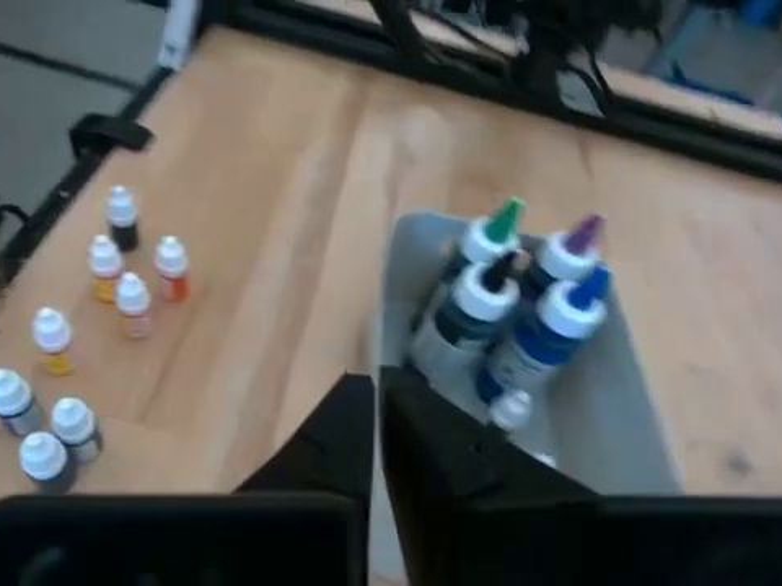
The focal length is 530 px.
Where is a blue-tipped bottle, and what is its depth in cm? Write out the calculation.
Location: (557, 326)
Edge pixels: (526, 316), (569, 356)
Size in the image = √((569 - 526)² + (356 - 316)²) = 59 px
Real size ≈ 3.1 cm
Depth = focal length · real size / size in the image = 530 · 3.1 / 59 = 27.8 cm
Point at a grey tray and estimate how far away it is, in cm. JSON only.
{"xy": [593, 425], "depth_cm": 29.4}
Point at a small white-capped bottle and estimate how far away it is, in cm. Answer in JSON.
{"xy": [12, 399], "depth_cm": 24.6}
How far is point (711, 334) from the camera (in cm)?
41.9
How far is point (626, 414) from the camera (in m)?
0.27
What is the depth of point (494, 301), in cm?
26.6
